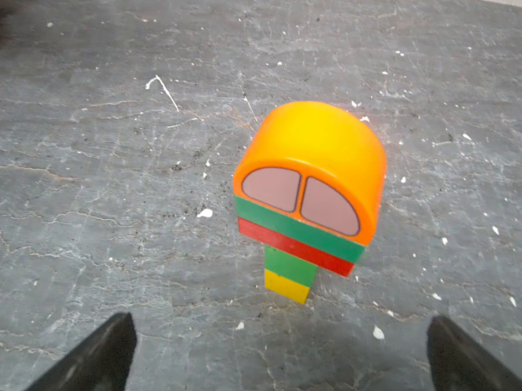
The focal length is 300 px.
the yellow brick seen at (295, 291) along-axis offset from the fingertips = 3.4 in
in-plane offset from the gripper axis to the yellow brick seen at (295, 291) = right by 0.3 in, down by 3.3 in
